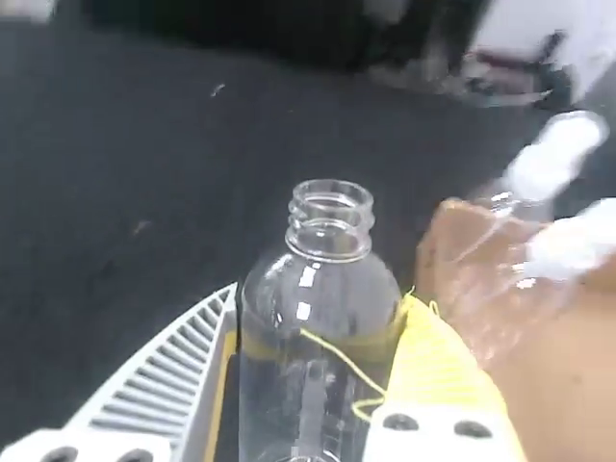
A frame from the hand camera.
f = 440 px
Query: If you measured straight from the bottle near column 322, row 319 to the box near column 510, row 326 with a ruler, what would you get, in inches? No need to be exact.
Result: 9 inches.
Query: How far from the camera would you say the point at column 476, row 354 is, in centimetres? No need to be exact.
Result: 28 centimetres.
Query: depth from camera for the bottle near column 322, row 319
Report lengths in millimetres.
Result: 103 millimetres.
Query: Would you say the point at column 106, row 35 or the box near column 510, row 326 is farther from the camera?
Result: The point at column 106, row 35.
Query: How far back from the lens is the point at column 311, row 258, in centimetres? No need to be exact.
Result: 10 centimetres.
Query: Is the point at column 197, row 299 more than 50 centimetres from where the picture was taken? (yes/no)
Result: No.
